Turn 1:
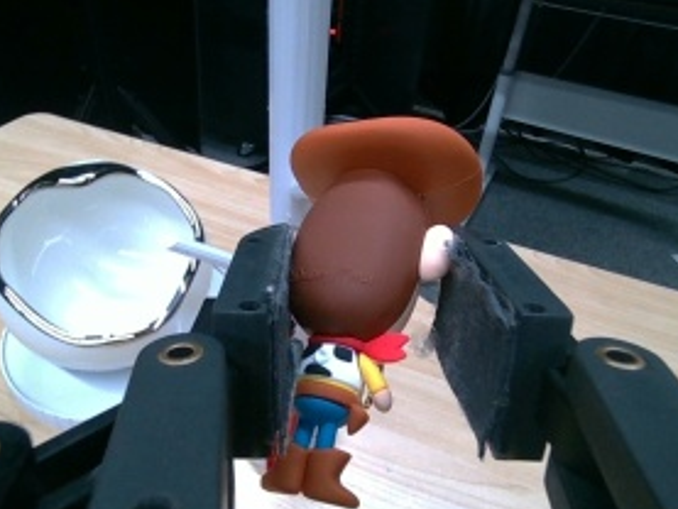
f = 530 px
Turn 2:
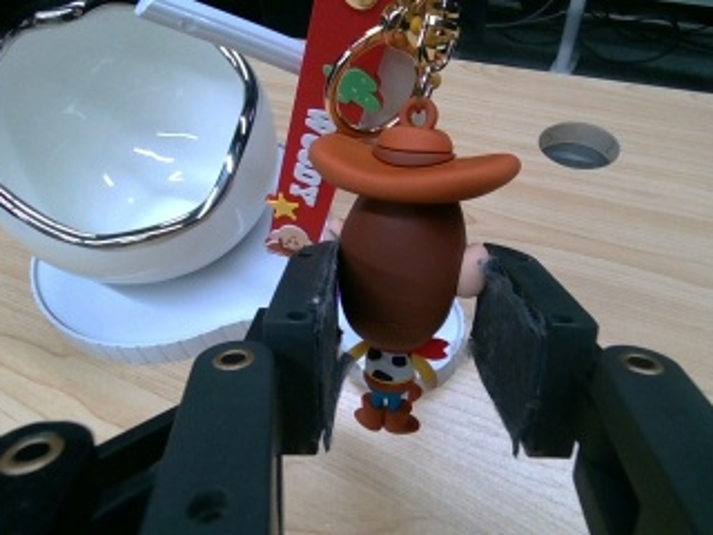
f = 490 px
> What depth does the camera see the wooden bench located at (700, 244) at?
approximately 10 inches
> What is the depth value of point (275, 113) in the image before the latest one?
approximately 7 inches
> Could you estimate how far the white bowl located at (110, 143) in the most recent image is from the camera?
approximately 10 inches
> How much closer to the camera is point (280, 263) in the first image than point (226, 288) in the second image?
6 inches
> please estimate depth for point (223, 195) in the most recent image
approximately 8 inches
